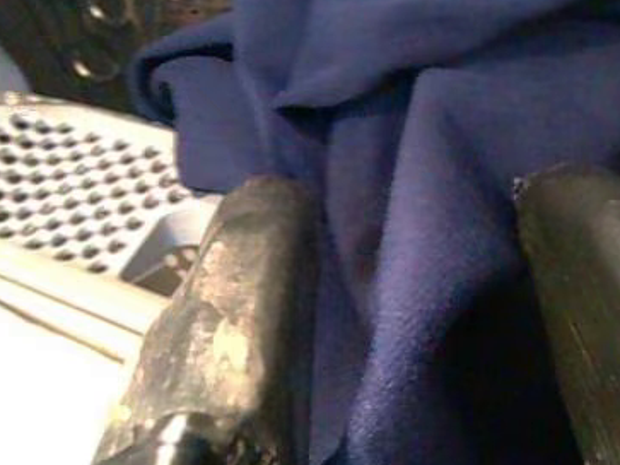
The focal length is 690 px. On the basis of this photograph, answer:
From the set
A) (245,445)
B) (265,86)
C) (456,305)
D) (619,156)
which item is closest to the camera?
(245,445)

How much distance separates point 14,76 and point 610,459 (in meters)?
0.291

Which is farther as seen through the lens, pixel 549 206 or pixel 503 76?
pixel 503 76

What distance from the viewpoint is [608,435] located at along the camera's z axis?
2.70 inches

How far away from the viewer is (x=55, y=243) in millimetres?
155

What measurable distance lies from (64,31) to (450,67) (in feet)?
0.892

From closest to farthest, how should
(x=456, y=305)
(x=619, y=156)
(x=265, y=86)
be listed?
(x=456, y=305), (x=619, y=156), (x=265, y=86)

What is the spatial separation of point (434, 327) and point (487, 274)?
0.037 ft

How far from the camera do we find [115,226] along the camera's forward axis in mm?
157

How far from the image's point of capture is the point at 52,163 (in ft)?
0.574

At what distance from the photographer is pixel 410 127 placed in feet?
0.332

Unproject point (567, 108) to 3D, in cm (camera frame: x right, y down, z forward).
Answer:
(4.1, -2.0, 10.5)

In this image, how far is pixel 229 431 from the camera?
0.057 meters

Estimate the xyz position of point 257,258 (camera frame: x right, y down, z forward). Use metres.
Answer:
(-0.005, 0.003, 0.070)

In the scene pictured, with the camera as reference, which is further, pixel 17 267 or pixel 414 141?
pixel 17 267

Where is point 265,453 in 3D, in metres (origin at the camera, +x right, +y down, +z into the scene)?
(-0.004, 0.019, 0.059)

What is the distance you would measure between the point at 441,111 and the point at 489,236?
23mm

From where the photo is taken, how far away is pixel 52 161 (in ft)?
0.577

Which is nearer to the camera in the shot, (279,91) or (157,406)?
(157,406)

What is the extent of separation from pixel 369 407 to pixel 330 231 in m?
0.040

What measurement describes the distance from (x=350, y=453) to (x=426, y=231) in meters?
0.028

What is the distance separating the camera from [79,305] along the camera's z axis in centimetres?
13.1

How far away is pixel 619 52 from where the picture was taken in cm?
11.1
